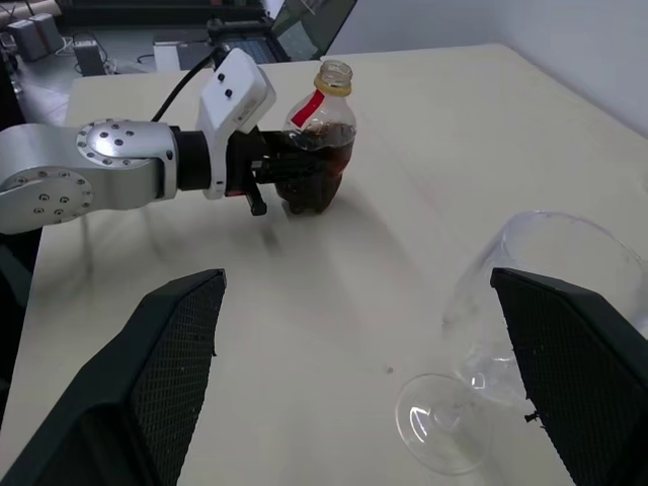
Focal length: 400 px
closer to viewer the spot at [242, 310] vs the spot at [441, 201]: spot at [242, 310]
straight-line distance the spot at [203, 157] to the spot at [242, 310] (meters): 0.12
direct distance the spot at [583, 428]–the spot at [409, 225] (meters): 0.34
the spot at [617, 127] depth value (meters): 0.57
camera-to-spot at [203, 157] distance (meters): 0.31
the spot at [45, 235] depth from viewpoint (meters): 0.36
the spot at [583, 428] depth from viewpoint (meters): 0.07
the spot at [409, 225] distance to camera (meters): 0.41
